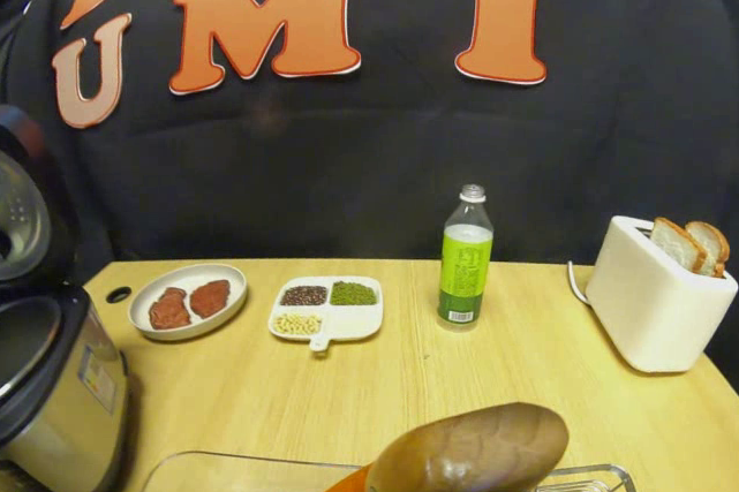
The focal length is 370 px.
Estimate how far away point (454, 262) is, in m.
0.463
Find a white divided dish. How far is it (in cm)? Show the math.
Pixel: (348, 322)
Endpoints: (270, 313), (382, 313)
Span in pixels = 382 - 270 = 112 px
Physical span ≈ 16.7 cm
Distance = focal length × physical span / span in pixels = 370 × 16.7 / 112 = 55.2 cm
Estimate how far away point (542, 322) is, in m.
0.535
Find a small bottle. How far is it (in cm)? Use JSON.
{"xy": [467, 227], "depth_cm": 44.3}
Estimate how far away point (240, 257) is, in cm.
72.9
